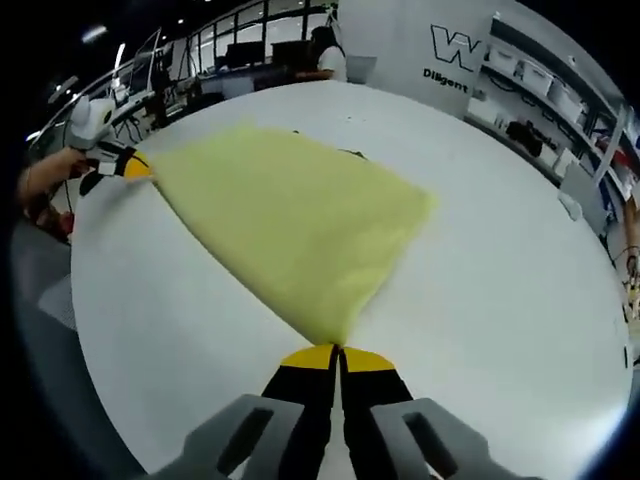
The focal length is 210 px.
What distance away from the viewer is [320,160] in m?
0.251

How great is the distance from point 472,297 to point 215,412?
222 mm

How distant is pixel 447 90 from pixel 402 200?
2.492 m

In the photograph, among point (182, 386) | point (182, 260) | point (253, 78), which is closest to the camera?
point (182, 386)

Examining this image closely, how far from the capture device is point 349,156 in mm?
264

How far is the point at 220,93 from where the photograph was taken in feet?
5.377

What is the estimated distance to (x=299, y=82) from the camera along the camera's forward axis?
1552mm

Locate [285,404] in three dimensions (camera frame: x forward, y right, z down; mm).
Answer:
(55, -15, 51)

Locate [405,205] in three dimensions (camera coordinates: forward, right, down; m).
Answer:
(0.213, 0.079, -0.048)

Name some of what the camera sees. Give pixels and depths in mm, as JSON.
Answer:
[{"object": "garment", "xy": [290, 215], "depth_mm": 189}, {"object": "template", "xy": [355, 153], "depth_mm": 277}]

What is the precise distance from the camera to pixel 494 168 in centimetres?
36.3

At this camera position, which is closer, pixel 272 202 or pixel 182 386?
pixel 182 386

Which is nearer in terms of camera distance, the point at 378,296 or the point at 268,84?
the point at 378,296

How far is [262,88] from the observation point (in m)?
1.574

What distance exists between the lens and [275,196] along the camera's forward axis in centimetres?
20.4

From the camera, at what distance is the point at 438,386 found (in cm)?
11.2

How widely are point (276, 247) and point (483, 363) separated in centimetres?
19.9

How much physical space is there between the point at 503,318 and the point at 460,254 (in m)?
0.081
